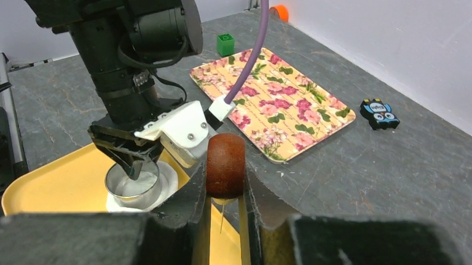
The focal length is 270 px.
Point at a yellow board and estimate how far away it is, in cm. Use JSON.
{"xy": [62, 188], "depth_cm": 38.4}
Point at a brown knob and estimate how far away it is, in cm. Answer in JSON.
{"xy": [225, 156], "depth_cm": 10.3}
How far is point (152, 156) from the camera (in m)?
0.275
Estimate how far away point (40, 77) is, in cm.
55.7
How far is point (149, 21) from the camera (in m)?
0.212
